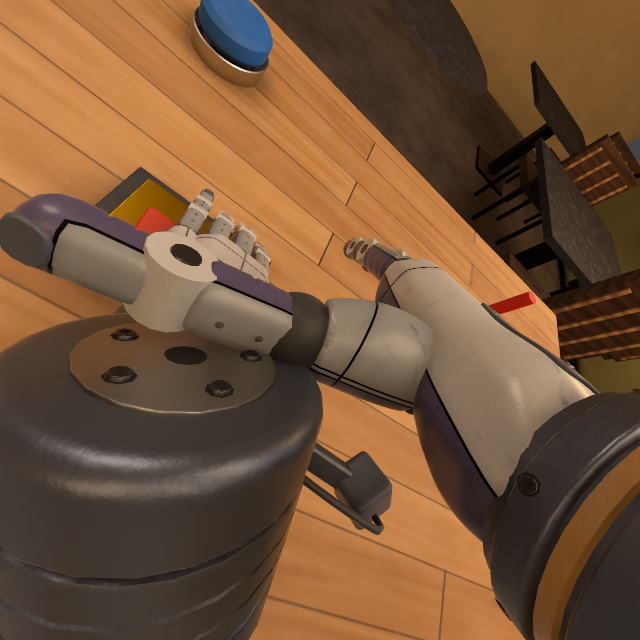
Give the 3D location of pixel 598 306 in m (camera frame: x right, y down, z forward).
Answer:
(1.146, -0.056, 1.274)

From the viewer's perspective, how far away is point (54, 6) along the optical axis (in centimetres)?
38.1

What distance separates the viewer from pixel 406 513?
17.42 inches

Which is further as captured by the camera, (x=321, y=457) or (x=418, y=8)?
(x=418, y=8)

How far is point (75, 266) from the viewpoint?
60mm

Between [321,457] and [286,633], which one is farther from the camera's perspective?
[286,633]

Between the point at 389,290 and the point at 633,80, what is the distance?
600.9 cm

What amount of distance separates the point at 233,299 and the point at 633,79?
607.0cm

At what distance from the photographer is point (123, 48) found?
0.416 m

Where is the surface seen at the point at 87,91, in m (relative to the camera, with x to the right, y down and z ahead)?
(-0.279, -0.274, 0.372)

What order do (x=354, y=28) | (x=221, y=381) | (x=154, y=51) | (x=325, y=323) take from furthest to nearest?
(x=354, y=28), (x=154, y=51), (x=325, y=323), (x=221, y=381)

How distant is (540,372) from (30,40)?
578 millimetres

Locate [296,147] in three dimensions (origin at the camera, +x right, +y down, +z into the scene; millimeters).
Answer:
(-42, -306, 549)

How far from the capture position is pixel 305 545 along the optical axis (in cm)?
35.2

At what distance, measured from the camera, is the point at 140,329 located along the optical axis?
0.254 ft

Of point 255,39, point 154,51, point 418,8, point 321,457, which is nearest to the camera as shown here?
point 321,457

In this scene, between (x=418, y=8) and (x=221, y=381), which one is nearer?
(x=221, y=381)

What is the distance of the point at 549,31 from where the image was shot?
3673 mm

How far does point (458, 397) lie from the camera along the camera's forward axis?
0.076 metres

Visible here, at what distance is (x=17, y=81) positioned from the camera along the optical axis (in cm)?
33.3

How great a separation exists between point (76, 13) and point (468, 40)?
224.8cm

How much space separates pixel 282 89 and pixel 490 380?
680mm

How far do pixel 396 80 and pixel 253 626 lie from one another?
351.0 centimetres
